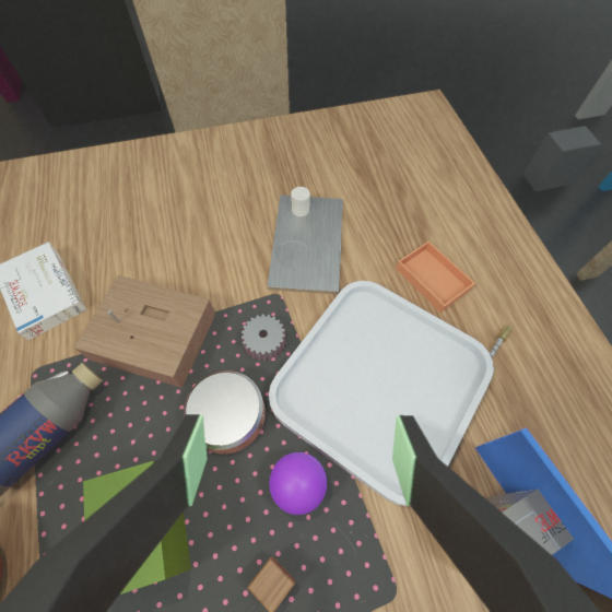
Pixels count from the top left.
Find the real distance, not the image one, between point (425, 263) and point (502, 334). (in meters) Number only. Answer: 0.14
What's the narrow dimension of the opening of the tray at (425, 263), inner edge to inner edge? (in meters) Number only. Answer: 0.05
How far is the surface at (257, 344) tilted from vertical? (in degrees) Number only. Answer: 89
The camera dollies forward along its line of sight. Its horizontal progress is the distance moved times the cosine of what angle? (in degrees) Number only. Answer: 61
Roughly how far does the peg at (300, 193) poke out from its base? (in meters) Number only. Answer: 0.03
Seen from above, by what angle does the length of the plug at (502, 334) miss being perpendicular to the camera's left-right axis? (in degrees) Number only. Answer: 38
